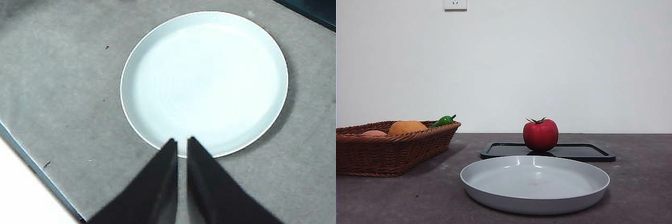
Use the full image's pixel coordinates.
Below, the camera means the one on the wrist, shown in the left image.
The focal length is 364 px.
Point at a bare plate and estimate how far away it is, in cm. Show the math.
Position in the image: (203, 81)
Endpoints: (122, 70), (286, 94)
Size in the image = √((286 - 122)² + (94 - 70)²) = 166 px
Actual size ≈ 18.6 cm
Depth = focal length · actual size / size in the image = 364 · 18.6 / 166 = 40.8 cm
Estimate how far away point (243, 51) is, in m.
0.427
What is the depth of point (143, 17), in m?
0.490
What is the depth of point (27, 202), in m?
0.383
